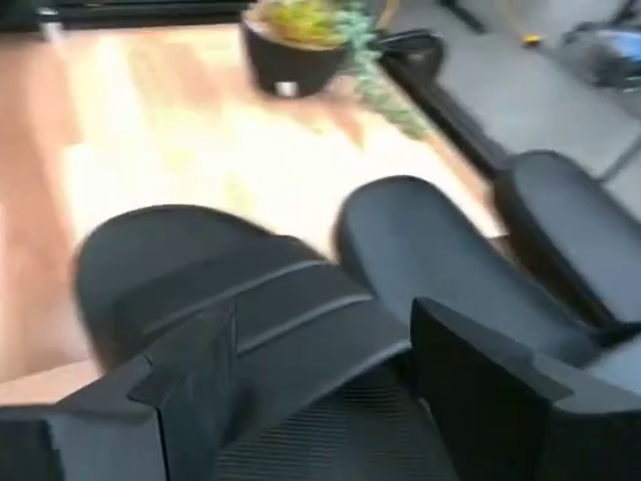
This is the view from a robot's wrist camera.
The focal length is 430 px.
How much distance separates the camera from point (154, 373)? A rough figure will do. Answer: Looks like 64 millimeters.
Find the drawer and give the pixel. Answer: The camera can't see the drawer from here.
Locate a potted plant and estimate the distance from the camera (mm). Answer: (307, 48), 351 millimeters
